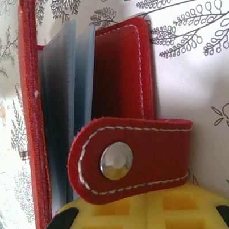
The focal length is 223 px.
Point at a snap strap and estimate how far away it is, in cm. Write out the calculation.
Location: (131, 156)
Edge pixels: (128, 195), (130, 118)
Size in the image = sqrt((130 - 128)**2 + (195 - 118)**2) = 77 px
Real size ~ 2.2 cm
Distance = focal length * real size / size in the image = 223 * 2.2 / 77 = 6.4 cm
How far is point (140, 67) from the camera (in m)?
0.085
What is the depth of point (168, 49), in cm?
8.2
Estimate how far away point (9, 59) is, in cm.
19.5
